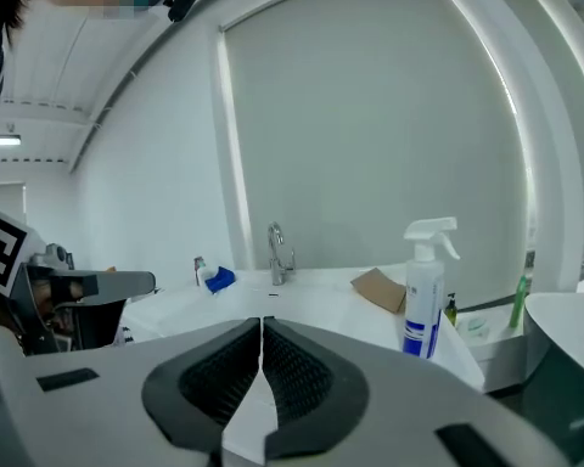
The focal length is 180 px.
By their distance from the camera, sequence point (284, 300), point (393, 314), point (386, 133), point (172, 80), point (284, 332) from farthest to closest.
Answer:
point (172, 80) → point (386, 133) → point (284, 300) → point (393, 314) → point (284, 332)

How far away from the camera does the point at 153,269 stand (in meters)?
1.133

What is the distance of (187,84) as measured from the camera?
832 mm

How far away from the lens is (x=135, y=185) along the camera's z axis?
1104mm

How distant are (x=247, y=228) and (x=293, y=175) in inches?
15.28

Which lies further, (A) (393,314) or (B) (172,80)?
(B) (172,80)

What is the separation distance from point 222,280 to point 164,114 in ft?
3.845

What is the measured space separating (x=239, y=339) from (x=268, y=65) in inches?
51.42

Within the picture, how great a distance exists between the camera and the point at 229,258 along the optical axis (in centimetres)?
87.7

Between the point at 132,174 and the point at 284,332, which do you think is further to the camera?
the point at 132,174

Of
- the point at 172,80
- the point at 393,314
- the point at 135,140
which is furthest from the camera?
the point at 135,140

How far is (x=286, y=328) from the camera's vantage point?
0.099 meters

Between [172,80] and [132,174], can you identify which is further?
[132,174]

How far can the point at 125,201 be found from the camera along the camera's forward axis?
118.5cm

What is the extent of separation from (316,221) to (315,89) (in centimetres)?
69.2

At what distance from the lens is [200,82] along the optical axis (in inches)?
31.68

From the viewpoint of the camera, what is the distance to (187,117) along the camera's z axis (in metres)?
0.857

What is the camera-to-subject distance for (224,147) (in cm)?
88.1

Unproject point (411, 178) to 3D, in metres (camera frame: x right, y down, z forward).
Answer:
(0.545, -0.241, 0.749)

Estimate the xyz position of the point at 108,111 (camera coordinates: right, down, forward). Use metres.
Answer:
(-2.106, -1.467, 1.234)

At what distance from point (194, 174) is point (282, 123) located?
1.847 ft

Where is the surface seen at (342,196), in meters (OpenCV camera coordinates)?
(0.241, -0.173, 0.853)

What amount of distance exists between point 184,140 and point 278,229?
0.838 metres
